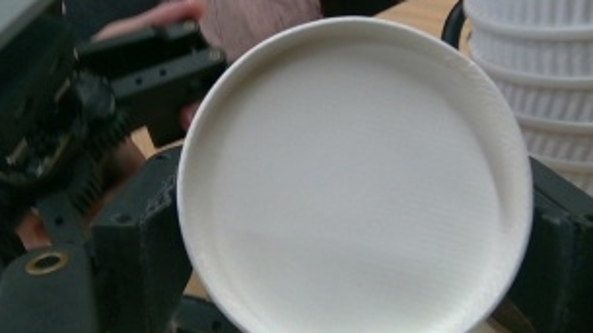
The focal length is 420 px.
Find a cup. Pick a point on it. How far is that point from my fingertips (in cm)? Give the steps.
Where the fingertips would meet: at (333, 180), depth ≈ 11.2 cm
Cup: at (356, 197), depth ≈ 7.2 cm
Forward = object depth - fingertip depth = 7.2 - 11.2 = -4.0 cm
Right of the fingertips ≈ 0.1 cm
Down from the fingertips ≈ 0.0 cm
Straight-line distance = sqrt(forward^2 + right^2 + down^2) = sqrt((-4.0)^2 + 0.1^2 + 0.0^2) = 4.0 cm
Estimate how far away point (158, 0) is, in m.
1.140
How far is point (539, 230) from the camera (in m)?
0.075
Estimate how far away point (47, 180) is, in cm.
14.4
